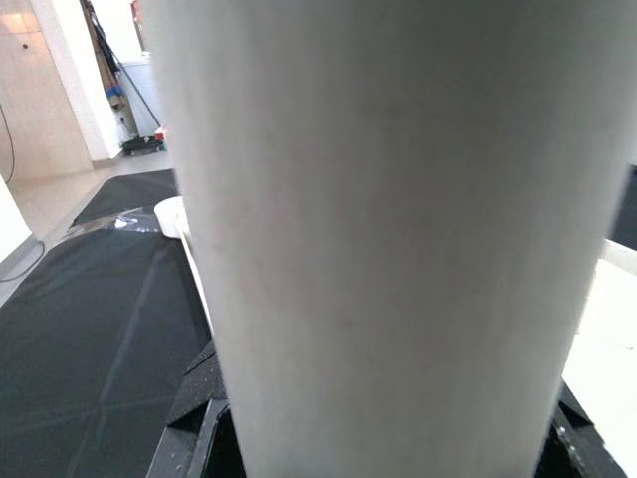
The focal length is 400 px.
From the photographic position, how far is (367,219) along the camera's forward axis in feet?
0.15

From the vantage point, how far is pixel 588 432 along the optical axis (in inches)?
2.54

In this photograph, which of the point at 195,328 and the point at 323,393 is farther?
the point at 195,328

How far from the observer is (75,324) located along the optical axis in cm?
37.4

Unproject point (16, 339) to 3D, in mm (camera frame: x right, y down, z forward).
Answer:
(-274, 93, 363)

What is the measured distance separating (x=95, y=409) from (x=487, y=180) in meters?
0.33

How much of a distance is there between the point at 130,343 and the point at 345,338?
1.132 feet

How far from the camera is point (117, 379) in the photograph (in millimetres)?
310

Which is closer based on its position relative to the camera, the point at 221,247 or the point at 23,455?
the point at 221,247

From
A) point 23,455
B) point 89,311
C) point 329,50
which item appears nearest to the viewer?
point 329,50

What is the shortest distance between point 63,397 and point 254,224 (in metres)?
0.33

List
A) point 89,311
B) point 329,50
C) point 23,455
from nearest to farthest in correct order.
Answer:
point 329,50 → point 23,455 → point 89,311

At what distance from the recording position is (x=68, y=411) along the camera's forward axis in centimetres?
28.9

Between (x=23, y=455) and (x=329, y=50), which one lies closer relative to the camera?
(x=329, y=50)

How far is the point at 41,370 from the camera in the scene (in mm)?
326

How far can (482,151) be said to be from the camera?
4.4cm

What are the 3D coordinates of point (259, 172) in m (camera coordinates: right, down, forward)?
(-0.007, -0.007, 0.048)

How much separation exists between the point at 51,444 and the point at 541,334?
323 millimetres

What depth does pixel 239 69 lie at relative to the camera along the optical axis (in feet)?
0.15

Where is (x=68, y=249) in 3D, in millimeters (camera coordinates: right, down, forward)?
(-313, 17, 498)

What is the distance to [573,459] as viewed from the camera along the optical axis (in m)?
0.06

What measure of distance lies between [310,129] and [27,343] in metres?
0.42

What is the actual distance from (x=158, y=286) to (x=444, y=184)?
41.5 centimetres
